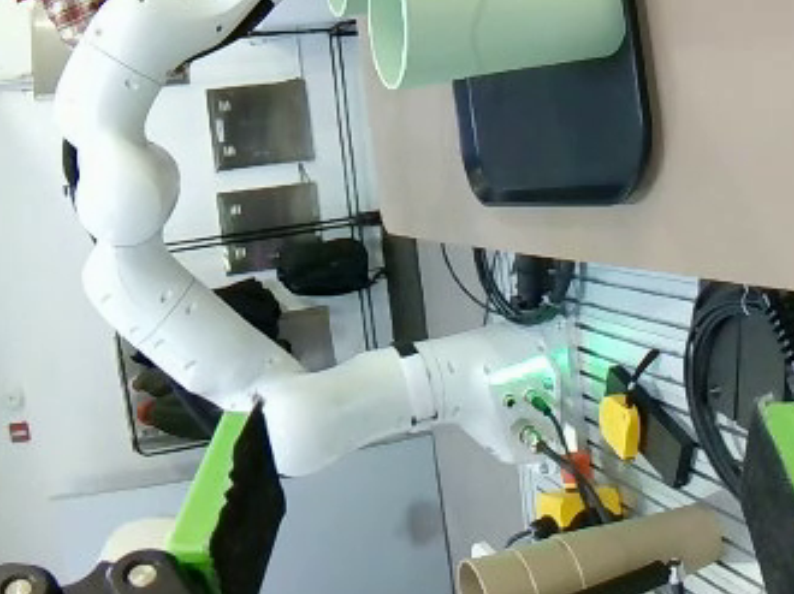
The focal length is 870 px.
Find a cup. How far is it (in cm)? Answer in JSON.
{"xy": [453, 15], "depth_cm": 51.3}
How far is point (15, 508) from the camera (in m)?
3.910
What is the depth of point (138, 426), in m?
4.138
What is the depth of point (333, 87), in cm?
458.6
